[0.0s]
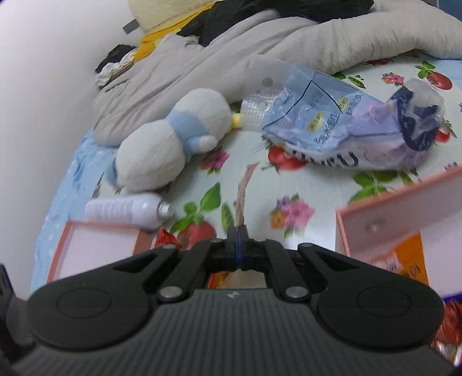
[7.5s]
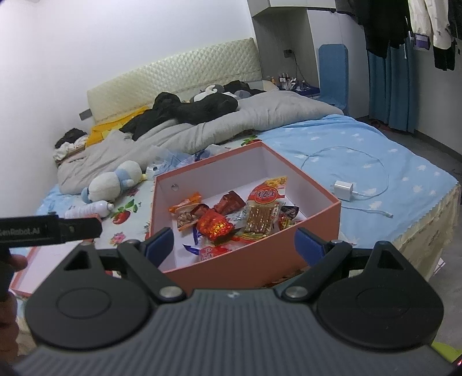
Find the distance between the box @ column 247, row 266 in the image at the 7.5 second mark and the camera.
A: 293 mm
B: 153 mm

A

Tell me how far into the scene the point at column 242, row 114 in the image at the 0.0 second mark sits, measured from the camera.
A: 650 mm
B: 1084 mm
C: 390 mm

C

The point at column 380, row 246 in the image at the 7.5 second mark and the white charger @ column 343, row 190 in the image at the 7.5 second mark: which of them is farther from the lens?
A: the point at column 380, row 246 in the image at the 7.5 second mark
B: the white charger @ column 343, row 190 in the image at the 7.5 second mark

B

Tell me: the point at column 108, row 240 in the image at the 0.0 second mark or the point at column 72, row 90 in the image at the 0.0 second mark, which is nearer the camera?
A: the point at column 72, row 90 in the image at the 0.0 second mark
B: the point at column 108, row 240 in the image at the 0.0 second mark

B

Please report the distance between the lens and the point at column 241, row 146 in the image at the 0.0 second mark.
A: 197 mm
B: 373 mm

B

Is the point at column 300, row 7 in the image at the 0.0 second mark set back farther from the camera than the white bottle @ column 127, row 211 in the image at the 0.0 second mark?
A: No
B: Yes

B

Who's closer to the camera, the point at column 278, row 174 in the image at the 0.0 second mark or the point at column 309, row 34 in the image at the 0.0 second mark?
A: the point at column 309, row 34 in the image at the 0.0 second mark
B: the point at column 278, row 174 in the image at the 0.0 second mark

B

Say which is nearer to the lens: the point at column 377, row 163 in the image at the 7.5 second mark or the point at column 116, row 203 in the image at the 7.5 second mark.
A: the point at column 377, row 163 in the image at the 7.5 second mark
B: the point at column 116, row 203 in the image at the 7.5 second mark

A

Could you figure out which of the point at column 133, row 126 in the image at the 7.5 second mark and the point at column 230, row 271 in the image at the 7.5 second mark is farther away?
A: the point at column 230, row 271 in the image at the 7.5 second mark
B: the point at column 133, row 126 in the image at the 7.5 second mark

B

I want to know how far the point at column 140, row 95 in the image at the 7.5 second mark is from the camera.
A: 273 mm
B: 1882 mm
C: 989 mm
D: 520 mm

B

